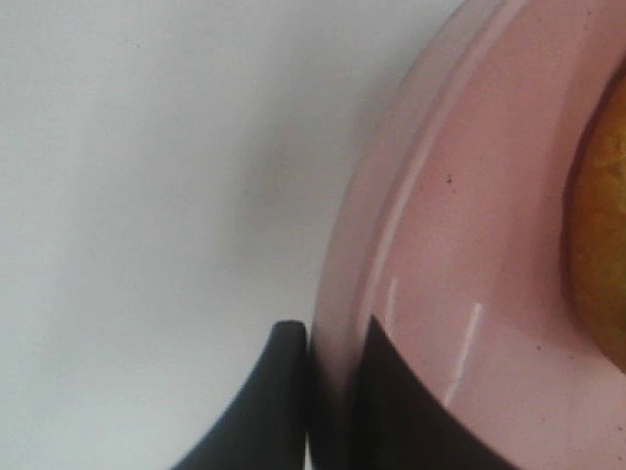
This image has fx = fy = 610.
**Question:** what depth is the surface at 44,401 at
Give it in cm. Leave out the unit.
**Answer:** 20.1

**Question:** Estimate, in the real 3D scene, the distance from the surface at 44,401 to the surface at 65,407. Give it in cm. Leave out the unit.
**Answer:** 0.7

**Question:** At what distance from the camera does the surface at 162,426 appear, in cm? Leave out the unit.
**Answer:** 21.6

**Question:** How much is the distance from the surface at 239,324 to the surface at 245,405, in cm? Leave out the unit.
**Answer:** 13.8

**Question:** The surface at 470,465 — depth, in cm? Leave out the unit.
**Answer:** 7.2

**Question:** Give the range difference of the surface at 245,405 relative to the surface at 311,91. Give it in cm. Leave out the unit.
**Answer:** -13.3

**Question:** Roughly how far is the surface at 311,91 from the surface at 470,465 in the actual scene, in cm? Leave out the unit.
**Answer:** 16.6

